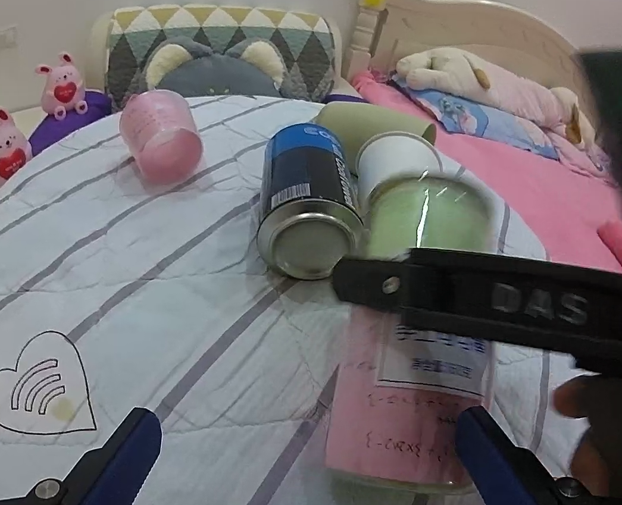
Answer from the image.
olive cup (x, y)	(373, 120)
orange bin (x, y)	Orange bin not found.
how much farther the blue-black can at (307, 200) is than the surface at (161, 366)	3.2 cm.
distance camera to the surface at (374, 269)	12.7 cm.
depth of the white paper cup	26.1 cm.
